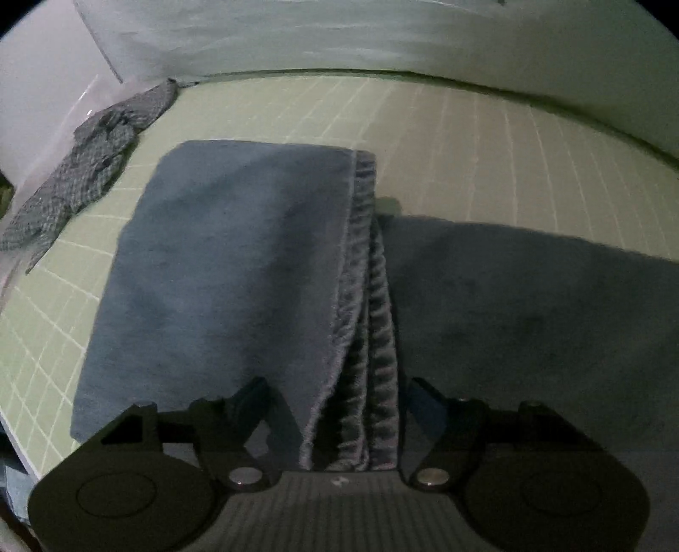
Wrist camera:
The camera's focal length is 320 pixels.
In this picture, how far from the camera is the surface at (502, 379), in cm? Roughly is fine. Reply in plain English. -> The range from the camera to the surface at (502, 379) is 16 cm.
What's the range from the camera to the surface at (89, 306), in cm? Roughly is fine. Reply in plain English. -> Looking through the camera, the surface at (89, 306) is about 25 cm away.
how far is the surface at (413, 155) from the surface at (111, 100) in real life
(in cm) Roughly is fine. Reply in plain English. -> distance from the surface at (111, 100) to the surface at (413, 155) is roughly 71 cm
